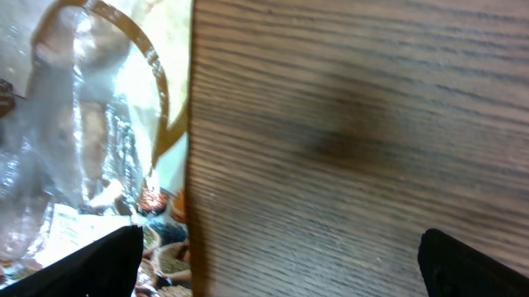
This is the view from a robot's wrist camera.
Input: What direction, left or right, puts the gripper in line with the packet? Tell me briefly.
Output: Left, no doubt.
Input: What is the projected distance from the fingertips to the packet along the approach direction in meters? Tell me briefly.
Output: Looks like 0.063 metres.
